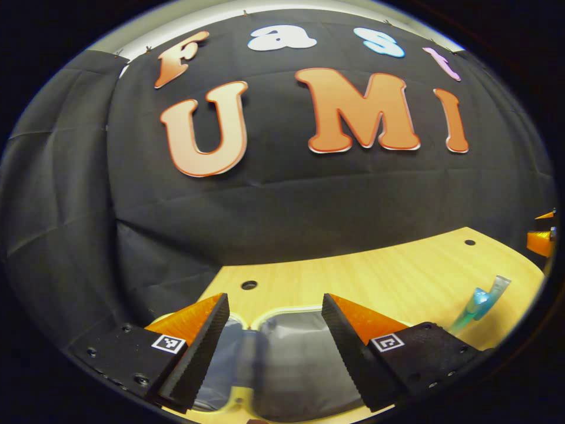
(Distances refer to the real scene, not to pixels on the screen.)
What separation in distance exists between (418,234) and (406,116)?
50.3 centimetres

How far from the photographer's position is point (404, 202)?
1.857ft

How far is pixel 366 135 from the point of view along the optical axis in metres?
0.49

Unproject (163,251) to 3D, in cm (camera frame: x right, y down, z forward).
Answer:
(-50.1, 19.0, 66.8)

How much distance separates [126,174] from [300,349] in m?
0.89

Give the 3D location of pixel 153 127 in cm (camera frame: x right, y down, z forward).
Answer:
(-48.7, -37.2, 52.5)

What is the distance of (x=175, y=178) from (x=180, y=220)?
179 mm

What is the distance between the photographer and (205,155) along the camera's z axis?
0.55 metres

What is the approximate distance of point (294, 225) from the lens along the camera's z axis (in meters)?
0.62

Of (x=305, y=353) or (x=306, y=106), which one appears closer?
(x=305, y=353)

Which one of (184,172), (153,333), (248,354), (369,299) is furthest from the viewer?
(184,172)

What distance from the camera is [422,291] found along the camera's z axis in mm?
370

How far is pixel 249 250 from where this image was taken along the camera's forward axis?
666 mm

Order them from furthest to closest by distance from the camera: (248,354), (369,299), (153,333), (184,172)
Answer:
(184,172) > (369,299) > (248,354) > (153,333)

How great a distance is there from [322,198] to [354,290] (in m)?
0.33

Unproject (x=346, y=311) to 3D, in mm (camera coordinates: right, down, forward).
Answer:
(44, 76, 106)

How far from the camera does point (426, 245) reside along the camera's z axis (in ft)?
1.97

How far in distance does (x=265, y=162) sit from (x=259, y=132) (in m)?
0.11

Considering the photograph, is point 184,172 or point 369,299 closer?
point 369,299

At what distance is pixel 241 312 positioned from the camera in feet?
1.41

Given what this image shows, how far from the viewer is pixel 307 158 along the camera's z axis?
54.1 centimetres

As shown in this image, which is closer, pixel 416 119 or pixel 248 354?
pixel 248 354

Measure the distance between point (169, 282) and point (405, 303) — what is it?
2.868 ft
